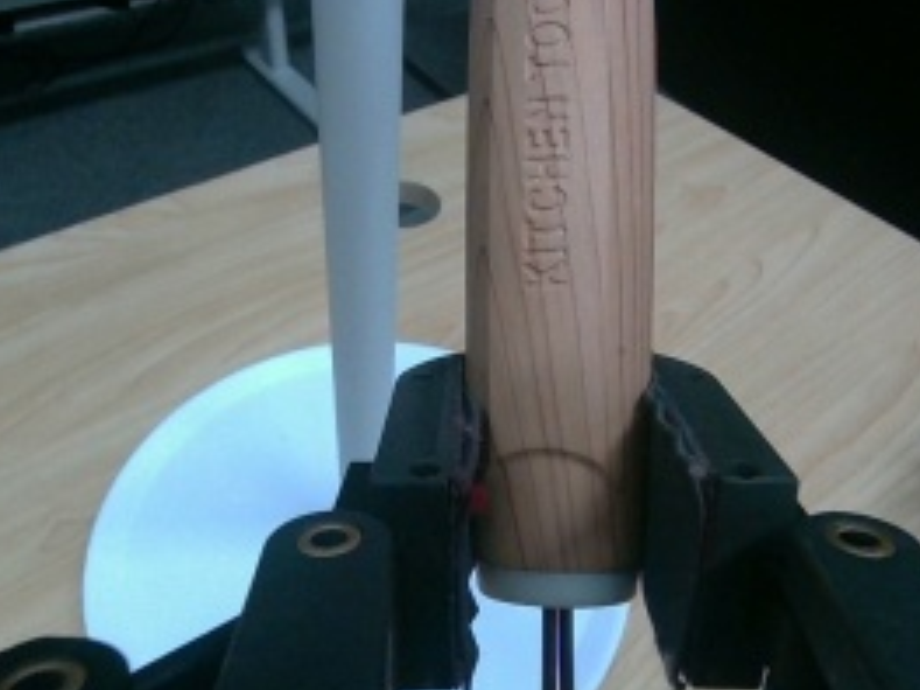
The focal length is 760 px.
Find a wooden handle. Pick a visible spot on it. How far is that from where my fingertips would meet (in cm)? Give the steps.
Where the fingertips would meet: pixel (544, 446), depth ~ 11.4 cm
Wooden handle: pixel (564, 29), depth ~ 9.2 cm
Ahead = object depth - fingertip depth = 9.2 - 11.4 = -2.2 cm
Right of the fingertips ~ 0.1 cm
Down from the fingertips ~ -5.2 cm
Distance = sqrt(ahead**2 + right**2 + down**2) = sqrt((-2.2)**2 + 0.1**2 + (-5.2)**2) = 5.6 cm
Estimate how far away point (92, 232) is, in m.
0.413
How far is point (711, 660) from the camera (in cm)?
8.1
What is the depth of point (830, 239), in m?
0.478
